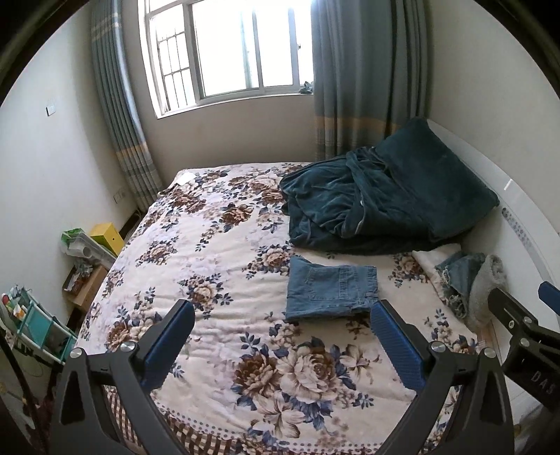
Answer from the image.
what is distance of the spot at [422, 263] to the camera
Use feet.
2.5
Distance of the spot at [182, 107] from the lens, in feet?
5.2
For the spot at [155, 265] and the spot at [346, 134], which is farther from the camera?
spot at [346, 134]
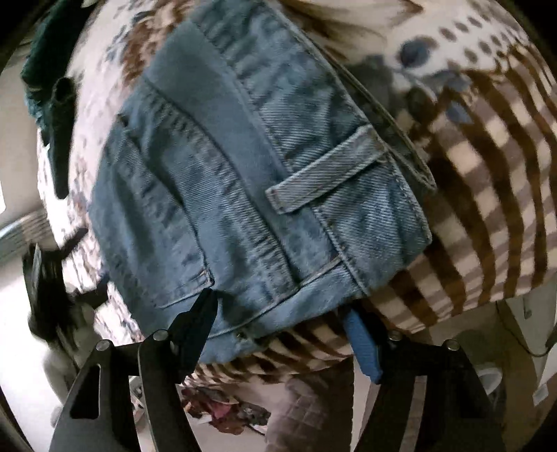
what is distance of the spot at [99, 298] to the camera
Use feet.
0.7
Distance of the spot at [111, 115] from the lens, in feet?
0.5
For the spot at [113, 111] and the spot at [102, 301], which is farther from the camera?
spot at [102, 301]
